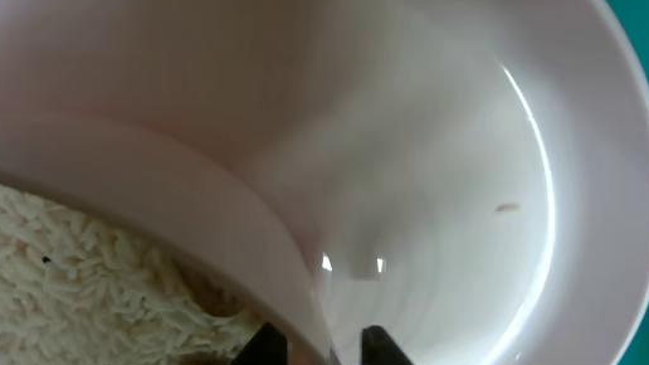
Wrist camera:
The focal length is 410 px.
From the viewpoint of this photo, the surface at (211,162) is 9 cm away.
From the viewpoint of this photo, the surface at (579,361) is 10 cm away.
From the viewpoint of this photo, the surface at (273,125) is 9 cm away.
